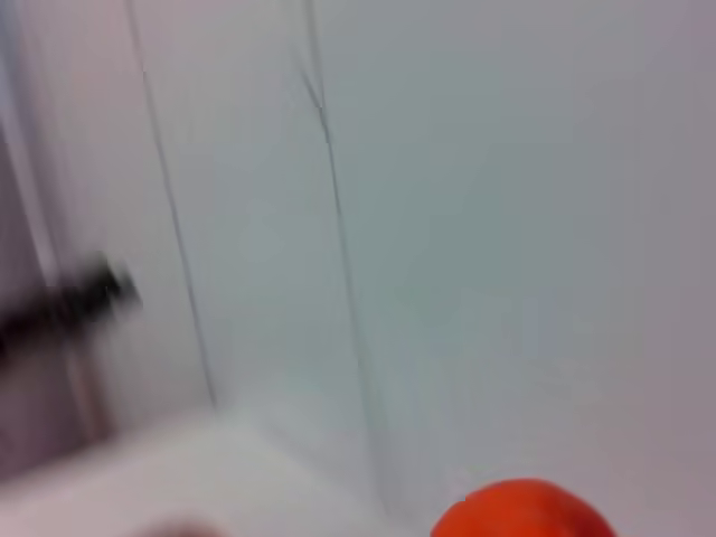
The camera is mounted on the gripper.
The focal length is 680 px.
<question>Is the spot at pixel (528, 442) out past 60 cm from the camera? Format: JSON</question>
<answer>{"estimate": false}</answer>
